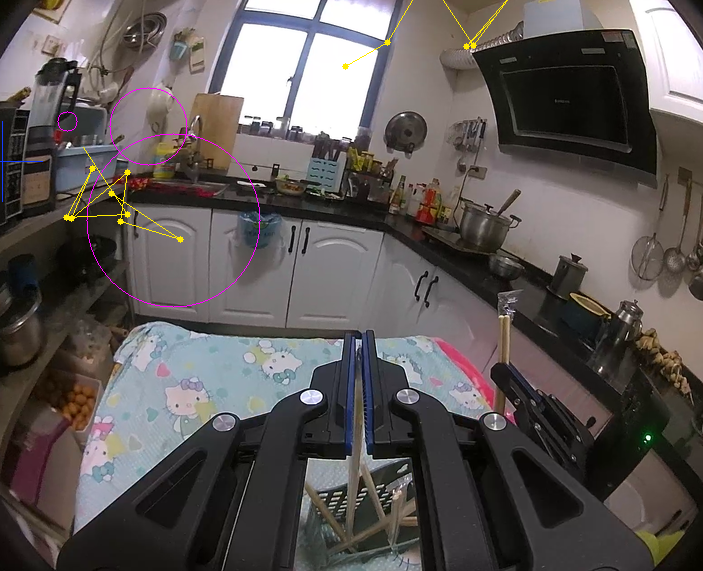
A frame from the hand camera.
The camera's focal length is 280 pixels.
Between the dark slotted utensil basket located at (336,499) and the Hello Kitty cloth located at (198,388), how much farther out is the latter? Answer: I'd say 182 millimeters.
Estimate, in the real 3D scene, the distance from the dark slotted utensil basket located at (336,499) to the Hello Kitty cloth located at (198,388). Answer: 309 millimeters
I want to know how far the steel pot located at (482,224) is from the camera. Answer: Somewhere near 1050 millimeters.
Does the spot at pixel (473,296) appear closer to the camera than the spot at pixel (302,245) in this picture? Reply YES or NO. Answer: YES
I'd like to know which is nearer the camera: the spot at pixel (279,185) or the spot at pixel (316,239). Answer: The closer one is the spot at pixel (316,239).
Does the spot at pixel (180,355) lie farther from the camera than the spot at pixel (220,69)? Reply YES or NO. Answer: NO
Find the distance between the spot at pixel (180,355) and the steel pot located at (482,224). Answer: Just about 1130 millimeters.
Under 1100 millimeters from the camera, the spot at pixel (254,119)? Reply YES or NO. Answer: NO
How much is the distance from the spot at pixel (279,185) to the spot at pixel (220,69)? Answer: Somewhere around 952 millimeters.
